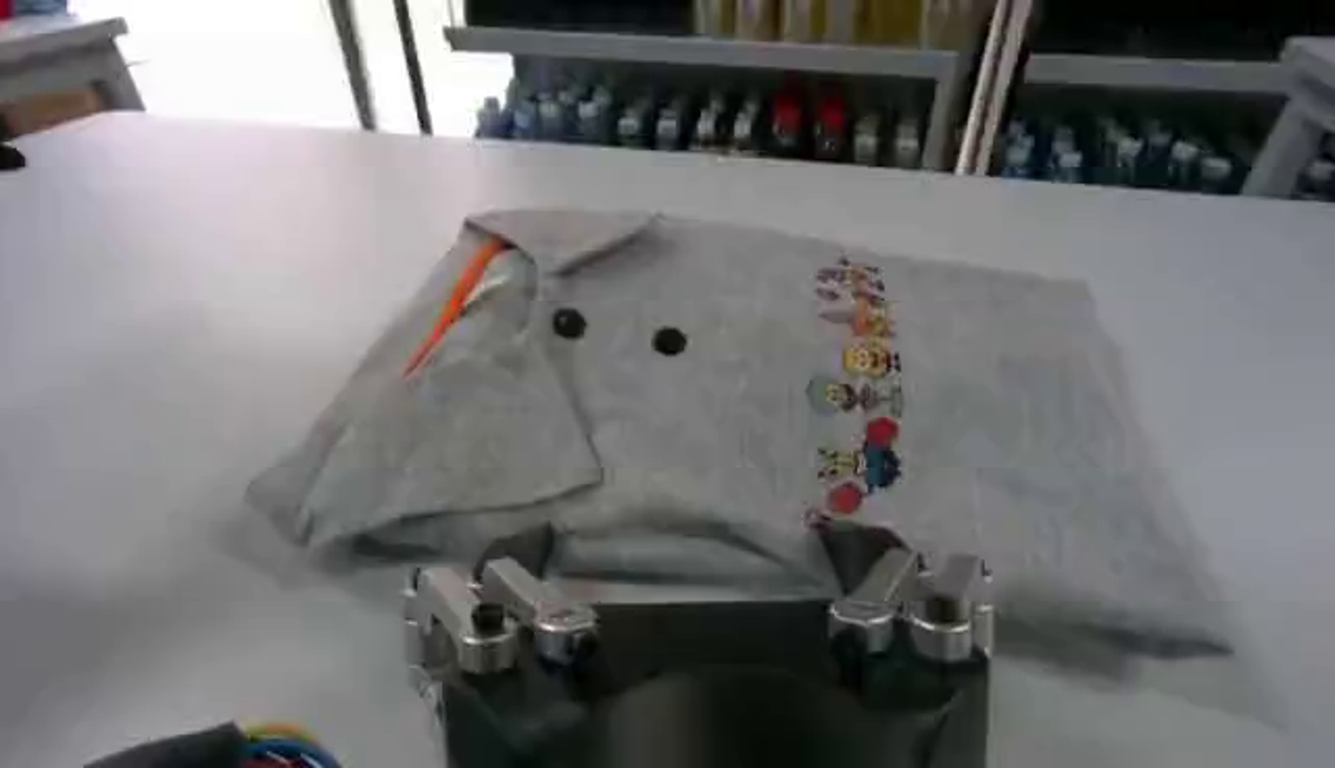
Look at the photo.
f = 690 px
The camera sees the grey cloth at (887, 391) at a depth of 26.0 cm.
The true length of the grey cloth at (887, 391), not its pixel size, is 31.3 cm.
